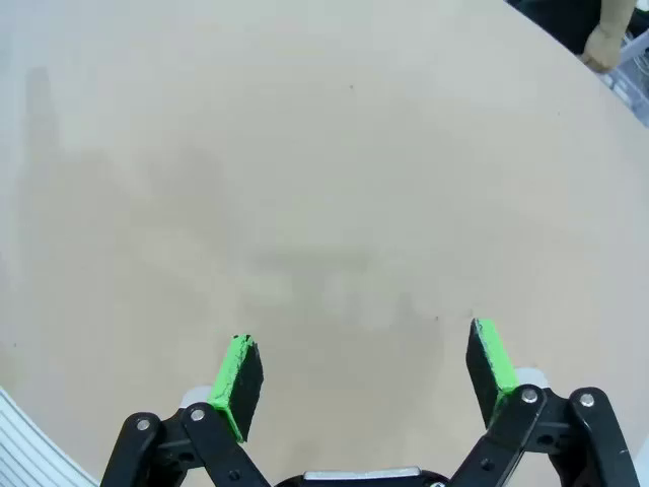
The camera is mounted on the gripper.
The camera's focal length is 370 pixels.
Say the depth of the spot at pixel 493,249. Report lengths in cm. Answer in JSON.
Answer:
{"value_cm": 26.7}
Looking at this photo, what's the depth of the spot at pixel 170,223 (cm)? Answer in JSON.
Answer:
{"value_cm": 24.9}
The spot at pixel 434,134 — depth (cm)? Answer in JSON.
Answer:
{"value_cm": 27.2}
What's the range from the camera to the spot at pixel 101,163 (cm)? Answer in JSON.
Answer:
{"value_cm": 24.9}
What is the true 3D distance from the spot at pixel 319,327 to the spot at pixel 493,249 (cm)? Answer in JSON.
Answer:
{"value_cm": 14.7}
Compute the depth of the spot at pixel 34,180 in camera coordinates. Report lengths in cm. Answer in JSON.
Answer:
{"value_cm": 24.2}
